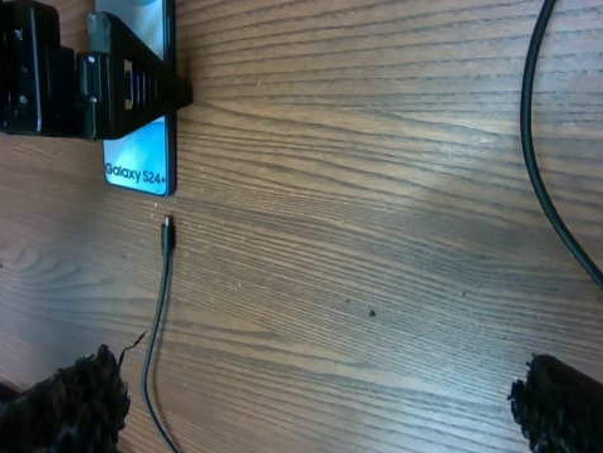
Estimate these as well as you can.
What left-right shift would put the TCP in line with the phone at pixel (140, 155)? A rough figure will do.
Left: 6 inches.
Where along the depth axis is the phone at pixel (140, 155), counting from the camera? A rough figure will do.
12 inches.
